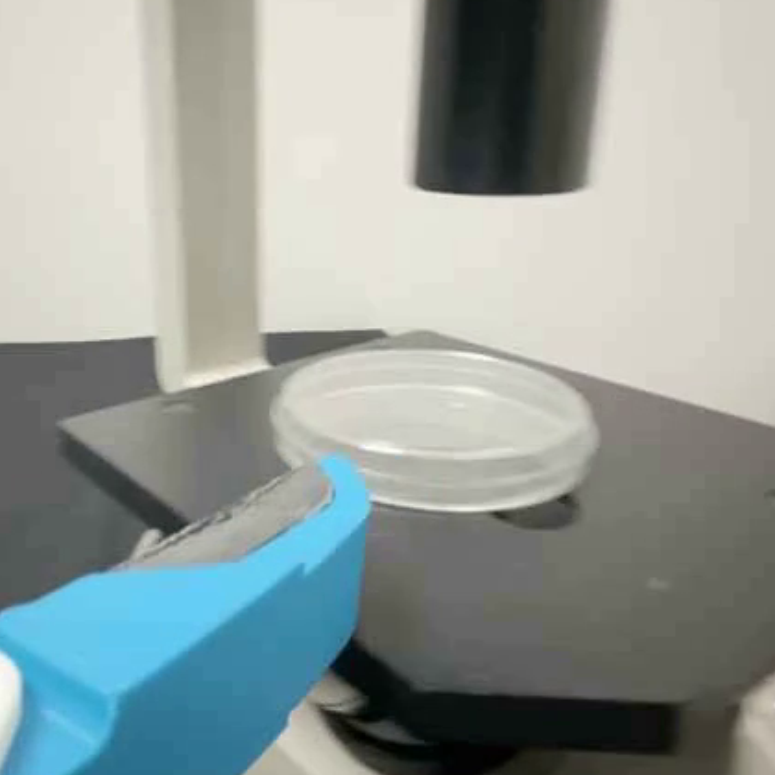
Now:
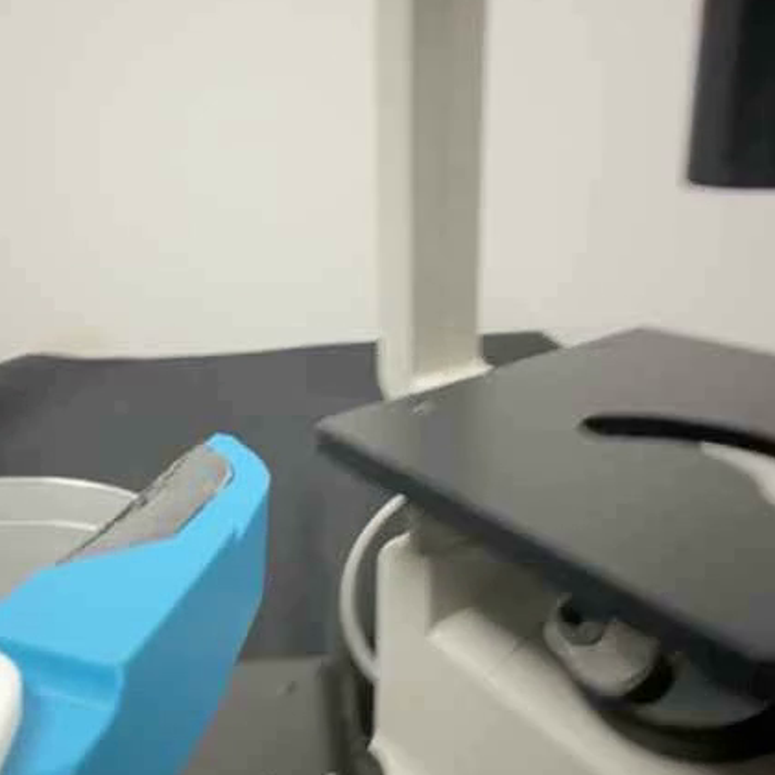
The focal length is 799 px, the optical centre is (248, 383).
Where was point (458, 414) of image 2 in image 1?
[211, 415]
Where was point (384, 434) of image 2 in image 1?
[125, 435]
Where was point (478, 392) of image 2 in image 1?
[237, 392]
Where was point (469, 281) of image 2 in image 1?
[248, 275]
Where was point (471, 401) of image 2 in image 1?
[233, 401]
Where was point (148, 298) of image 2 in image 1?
out of view
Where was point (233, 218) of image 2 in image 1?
[74, 200]
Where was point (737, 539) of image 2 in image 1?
[436, 555]
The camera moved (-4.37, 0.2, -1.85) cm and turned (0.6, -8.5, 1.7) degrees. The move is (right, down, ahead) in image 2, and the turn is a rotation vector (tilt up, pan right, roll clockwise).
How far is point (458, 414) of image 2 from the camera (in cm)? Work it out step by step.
Same point in image 1: (211, 415)
Lens distortion: small
Without the rotation = (211, 415) rotated by (-0.6, 8.5, -1.7) degrees = (331, 423)
Parallax in x = 331 − 458 = -127 px
Pixels from centre = 331 − 248 = 83 px
Depth = (focal length × move right − pixels from centre × move ahead) / parallax = (799 × (-4.37) − 83 × (-1.85)) / (-127) = (-3491.63 − (-153.55)) / (-127) = -3338.08 / (-127) = 26.3 cm
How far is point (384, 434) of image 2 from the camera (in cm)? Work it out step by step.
Same point in image 1: (125, 435)
Lens distortion: small
Without the rotation = (125, 435) rotated by (-0.6, 8.5, -1.7) degrees = (246, 445)
Parallax in x = 246 − 384 = -138 px
Pixels from centre = 246 − 248 = -2 px
Depth = (focal length × move right − pixels from centre × move ahead) / parallax = (799 × (-4.37) − (-2) × (-1.85)) / (-138) = (-3491.63 − 3.7) / (-138) = -3495.33 / (-138) = 25.3 cm
